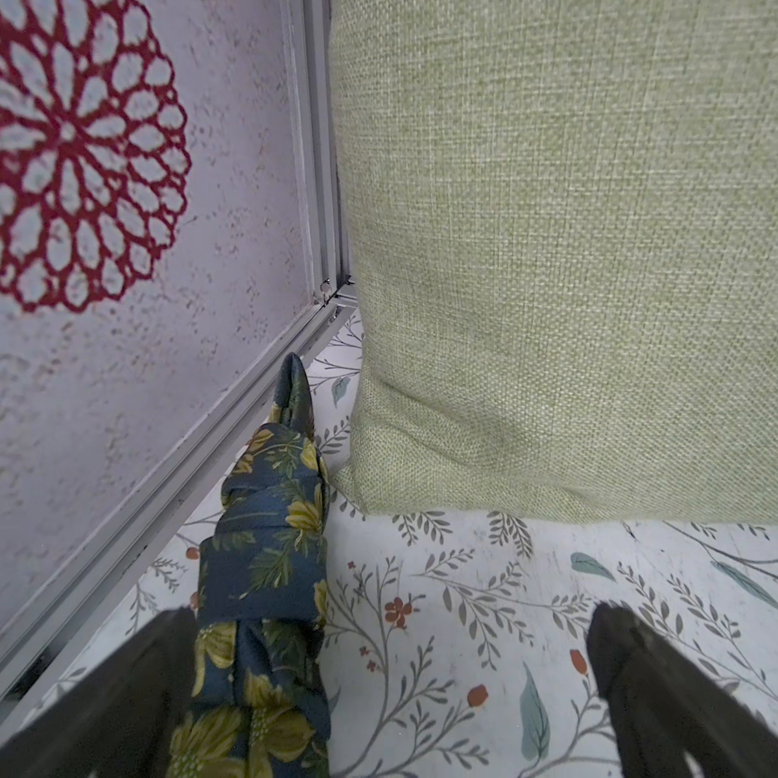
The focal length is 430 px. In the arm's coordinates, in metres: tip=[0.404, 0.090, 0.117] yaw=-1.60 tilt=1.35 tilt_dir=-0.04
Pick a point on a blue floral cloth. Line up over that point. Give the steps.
Blue floral cloth: pixel (256, 727)
Going straight down, the gripper lands at: (396, 767)
Error right in the picture ≈ -0.054 m
Error up in the picture ≈ 0.009 m
Picture right, in the arm's axes = (cos(yaw), sin(yaw)) = (cos(-1.60), sin(-1.60)) = (-0.029, -1.000)
Picture up, in the arm's axes = (-sin(yaw), cos(yaw)) = (1.000, -0.029)
Move = error right × picture right + error up × picture up = -0.054 × (-0.029, -1.000) + 0.009 × (1.000, -0.029) = (0.011, 0.054) m
Target = tip + move = (0.404, 0.090) + (0.011, 0.054) = (0.415, 0.144) m
Length of the move = √(0.011² + 0.054²) = 0.055 m
Lined up before the move (within 0.02 m)? 0.055 ≥ 0.02, so no
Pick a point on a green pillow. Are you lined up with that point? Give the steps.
Green pillow: pixel (705, 222)
Going straight down, the gripper lands at: (396, 767)
Error right in the picture ≈ 0.087 m
Error up in the picture ≈ 0.086 m
Picture right, in the arm's axes = (cos(yaw), sin(yaw)) = (cos(-1.60), sin(-1.60)) = (-0.029, -1.000)
Picture up, in the arm's axes = (-sin(yaw), cos(yaw)) = (1.000, -0.029)
Move = error right × picture right + error up × picture up = 0.087 × (-0.029, -1.000) + 0.086 × (1.000, -0.029) = (0.083, -0.089) m
Target = tip + move = (0.404, 0.090) + (0.083, -0.089) = (0.487, 0.001) m
Length of the move = √(0.083² + (-0.089)²) = 0.122 m
Lined up (within 0.02 m)? 0.122 ≥ 0.02, so no
